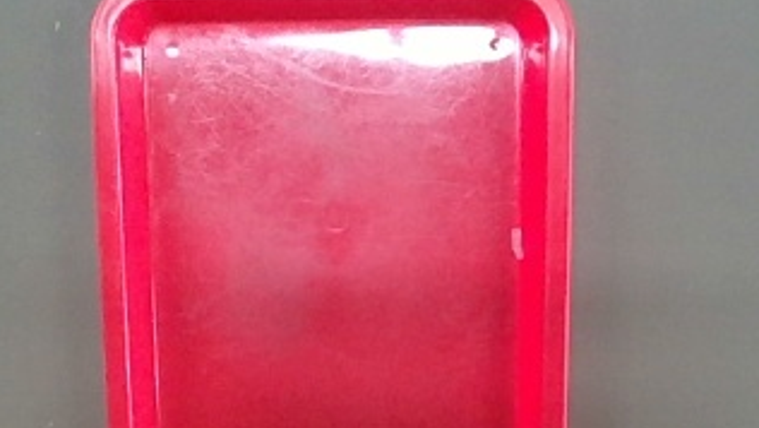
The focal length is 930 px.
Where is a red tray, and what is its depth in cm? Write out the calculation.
Location: (337, 147)
Edges: (102, 262), (568, 262)
Size in pixels = 568 - 102 = 466 px
Real size ≈ 26.7 cm
Distance from the camera = focal length × real size / size in pixels = 930 × 26.7 / 466 = 53.3 cm
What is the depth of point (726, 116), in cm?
54.4
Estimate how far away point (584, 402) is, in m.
0.57
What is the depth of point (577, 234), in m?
0.55
